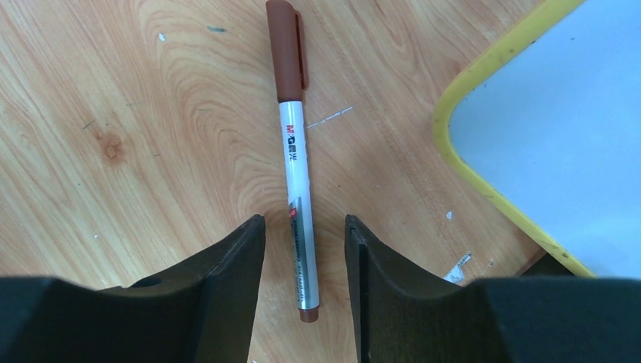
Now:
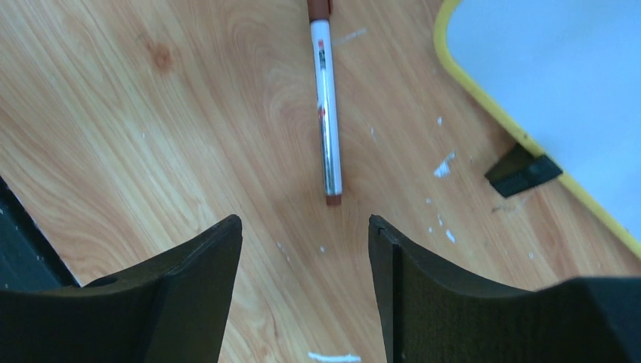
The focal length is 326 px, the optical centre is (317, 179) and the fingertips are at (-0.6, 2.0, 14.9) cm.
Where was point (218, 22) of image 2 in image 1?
[175, 105]
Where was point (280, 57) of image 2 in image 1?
[249, 144]
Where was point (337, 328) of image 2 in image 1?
out of view
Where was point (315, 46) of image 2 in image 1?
[284, 132]
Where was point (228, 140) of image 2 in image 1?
[191, 240]
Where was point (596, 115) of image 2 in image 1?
out of view
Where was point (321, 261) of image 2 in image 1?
out of view
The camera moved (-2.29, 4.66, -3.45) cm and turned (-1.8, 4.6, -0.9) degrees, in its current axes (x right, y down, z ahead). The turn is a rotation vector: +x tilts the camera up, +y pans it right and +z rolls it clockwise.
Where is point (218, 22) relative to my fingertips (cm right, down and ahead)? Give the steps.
Same point in image 1: (175, 105)
Lens distortion: small
With the camera's turn undone = (175, 105) rotated by (1.8, -4.6, 0.9) degrees = (143, 88)
Parallax in x = 143 - 218 = -75 px
Pixels from centre = 143 - 317 = -174 px
Depth = (focal length · move right - pixels from centre · move ahead) / parallax = (326 · (-2.29) - (-174) · (-3.45)) / (-75) = (-746.54 - 600.3) / (-75) = -1346.84 / (-75) = 18.0 cm
Right of the camera = (x - centre x) · depth / focal length = (218 - 317) · 18.0 / 326 = -5.5 cm
Down from the camera = (y - centre y) · depth / focal length = (22 - 179) · 18.0 / 326 = -8.7 cm
Offset = (right, down, depth) - fingertips = (-5.5, -8.7, 18.0) - (-0.6, 2.0, 14.9) = (-4.9, -10.7, 3.1) cm
Would closing now pinch that exact spot? no
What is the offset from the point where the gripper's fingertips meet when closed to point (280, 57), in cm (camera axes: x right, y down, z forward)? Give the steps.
Same point in image 1: (249, 144)
Lens distortion: small
With the camera's turn undone = (249, 144) rotated by (1.8, -4.6, 0.9) degrees = (221, 131)
Parallax in y = 131 - 57 = 74 px
Pixels from centre = 131 - 179 = -48 px
Depth = (focal length · move down - pixels from centre · move ahead) / parallax = (326 · 4.66 - (-48) · (-3.45)) / 74 = (1519.16 - 165.6) / 74 = 1353.56 / 74 = 18.3 cm
Right of the camera = (x - centre x) · depth / focal length = (280 - 317) · 18.3 / 326 = -2.1 cm
Down from the camera = (y - centre y) · depth / focal length = (57 - 179) · 18.3 / 326 = -6.8 cm
Offset = (right, down, depth) - fingertips = (-2.1, -6.8, 18.3) - (-0.6, 2.0, 14.9) = (-1.5, -8.8, 3.4) cm
Would closing now pinch that exact spot? no
